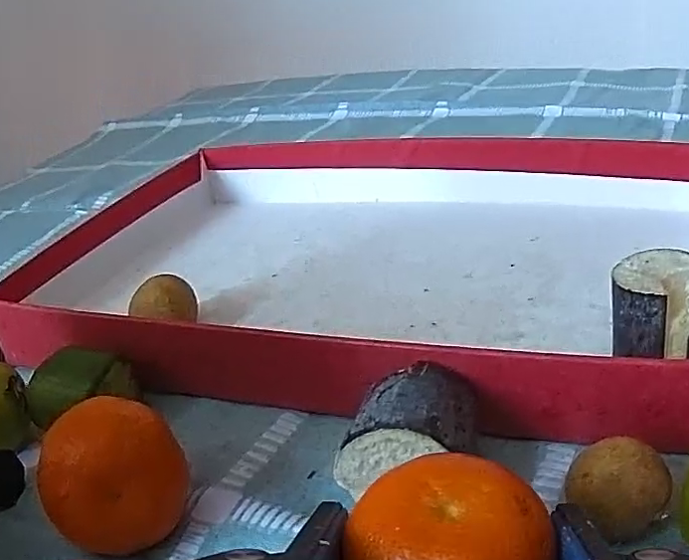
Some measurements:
viewer distance to the spot at 587,14:
868 millimeters
closer one (the spot at 182,427, the spot at 102,174):
The spot at 182,427
3D dist the spot at 102,174 to the spot at 0,229:
103 millimeters
farther one between the spot at 144,331 and the spot at 115,507:
The spot at 144,331
the spot at 478,36 depth (from camera):
912 millimeters
real distance the spot at 587,14 to the spot at 182,427:
813 millimeters
real distance the spot at 478,36 to the spot at 115,507:
848 millimeters
the spot at 0,229 z distance from camera:
509 millimeters
